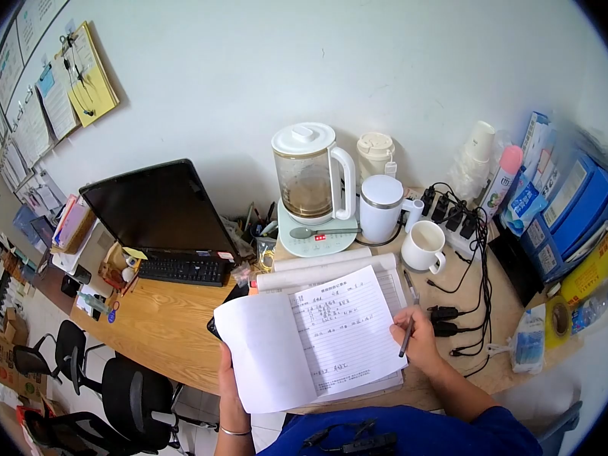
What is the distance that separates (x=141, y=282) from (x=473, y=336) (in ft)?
3.55

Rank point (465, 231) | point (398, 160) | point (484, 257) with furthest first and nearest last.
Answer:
point (398, 160) → point (465, 231) → point (484, 257)

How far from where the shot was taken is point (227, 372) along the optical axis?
33.4 centimetres

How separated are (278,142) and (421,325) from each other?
0.42 meters

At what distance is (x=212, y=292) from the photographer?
71.2 centimetres

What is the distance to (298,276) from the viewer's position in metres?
0.47

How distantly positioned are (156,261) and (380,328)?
0.83 m

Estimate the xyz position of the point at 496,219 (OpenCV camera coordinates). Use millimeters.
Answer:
(546, -21, 492)

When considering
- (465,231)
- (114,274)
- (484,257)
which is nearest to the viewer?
(484,257)

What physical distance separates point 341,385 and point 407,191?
48.7cm

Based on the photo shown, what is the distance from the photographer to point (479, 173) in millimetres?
402

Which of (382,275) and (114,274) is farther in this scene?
(114,274)

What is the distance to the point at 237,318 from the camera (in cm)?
36.0

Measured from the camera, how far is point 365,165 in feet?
1.66

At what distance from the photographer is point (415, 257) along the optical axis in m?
0.44

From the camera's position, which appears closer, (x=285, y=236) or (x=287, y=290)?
(x=287, y=290)

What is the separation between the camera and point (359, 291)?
0.42 m

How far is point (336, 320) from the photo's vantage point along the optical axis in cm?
40.0

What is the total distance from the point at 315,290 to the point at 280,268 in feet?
0.31

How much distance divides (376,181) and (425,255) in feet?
0.59

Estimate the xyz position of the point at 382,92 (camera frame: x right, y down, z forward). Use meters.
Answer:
(0.171, -0.292, 0.424)

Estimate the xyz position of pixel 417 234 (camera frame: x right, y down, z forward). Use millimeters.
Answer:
(253, 14, 479)
